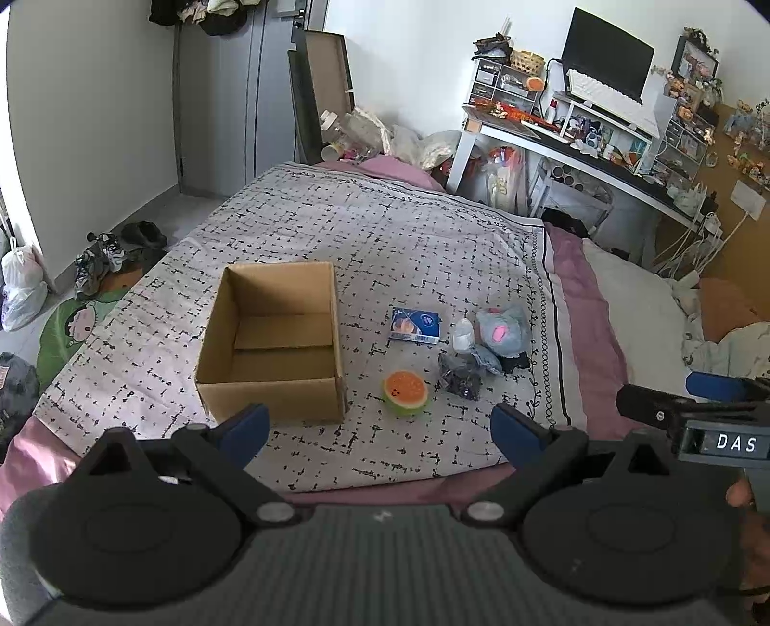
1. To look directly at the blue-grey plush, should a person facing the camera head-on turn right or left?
Left
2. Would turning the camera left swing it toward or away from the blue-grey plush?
Away from
